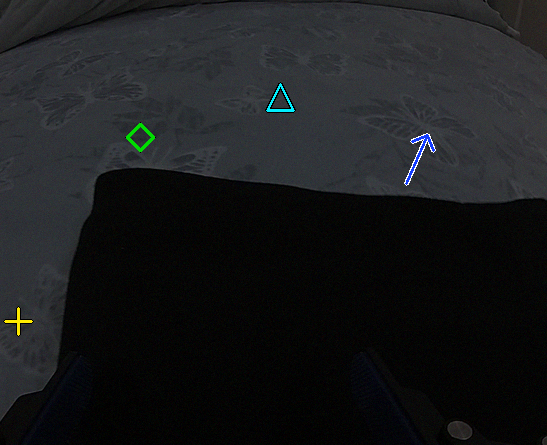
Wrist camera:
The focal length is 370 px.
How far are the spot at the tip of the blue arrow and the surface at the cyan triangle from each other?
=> 158 mm
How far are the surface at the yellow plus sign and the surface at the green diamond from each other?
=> 205 mm
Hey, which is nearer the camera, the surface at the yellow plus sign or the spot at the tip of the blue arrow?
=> the surface at the yellow plus sign
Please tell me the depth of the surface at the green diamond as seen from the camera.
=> 325 mm
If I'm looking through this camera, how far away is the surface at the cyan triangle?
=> 383 mm
